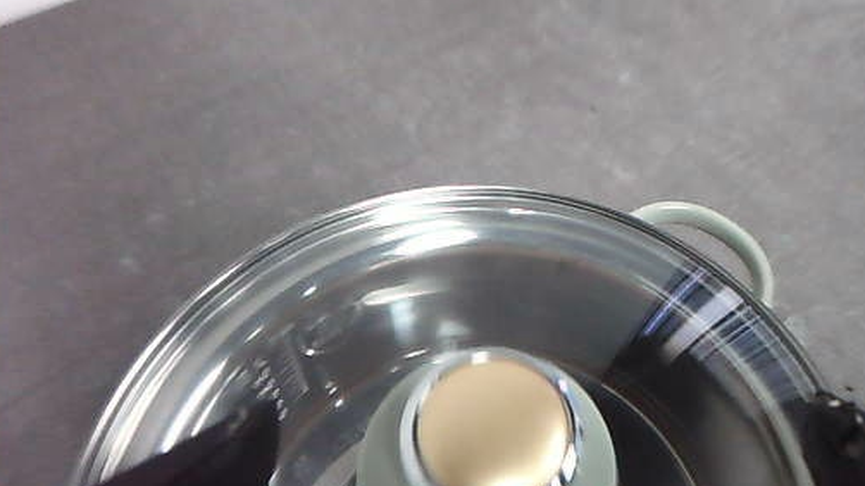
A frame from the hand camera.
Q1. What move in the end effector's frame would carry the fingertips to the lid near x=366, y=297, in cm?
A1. left by 6.8, down by 4.5 and forward by 16.0

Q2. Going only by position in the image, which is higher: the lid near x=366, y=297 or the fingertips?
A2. the lid near x=366, y=297

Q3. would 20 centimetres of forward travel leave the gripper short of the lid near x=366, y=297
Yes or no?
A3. no

